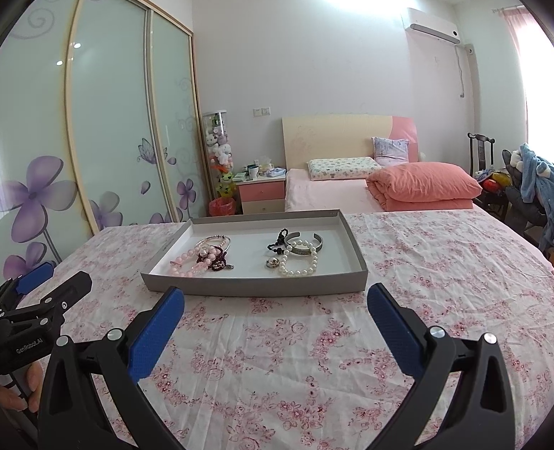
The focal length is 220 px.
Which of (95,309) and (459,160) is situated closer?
(95,309)

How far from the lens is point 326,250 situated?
0.36m

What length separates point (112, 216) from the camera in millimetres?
992

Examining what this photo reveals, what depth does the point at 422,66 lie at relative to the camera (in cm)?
162.4

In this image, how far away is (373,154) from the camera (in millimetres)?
2080

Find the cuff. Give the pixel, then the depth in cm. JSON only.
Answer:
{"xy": [305, 243], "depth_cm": 36.0}

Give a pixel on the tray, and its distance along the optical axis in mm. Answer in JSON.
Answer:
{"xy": [255, 286], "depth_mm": 269}

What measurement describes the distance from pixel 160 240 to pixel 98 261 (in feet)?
0.57

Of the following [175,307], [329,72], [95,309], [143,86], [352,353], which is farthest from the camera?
[329,72]

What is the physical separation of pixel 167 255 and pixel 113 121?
46.53 inches

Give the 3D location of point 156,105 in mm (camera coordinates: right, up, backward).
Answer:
(-910, 895, -1301)

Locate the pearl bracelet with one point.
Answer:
(300,265)

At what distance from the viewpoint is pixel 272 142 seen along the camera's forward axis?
7.207 ft

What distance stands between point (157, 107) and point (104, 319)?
1.64m

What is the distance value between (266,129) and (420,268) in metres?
2.16

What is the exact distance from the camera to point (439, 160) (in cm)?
207.8

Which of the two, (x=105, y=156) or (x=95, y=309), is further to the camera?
(x=105, y=156)

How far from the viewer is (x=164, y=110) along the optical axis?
1463 millimetres

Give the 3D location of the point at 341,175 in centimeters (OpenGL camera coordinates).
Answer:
(54.8, 42.0, -177.8)

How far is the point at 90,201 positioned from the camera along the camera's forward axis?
82.5 cm
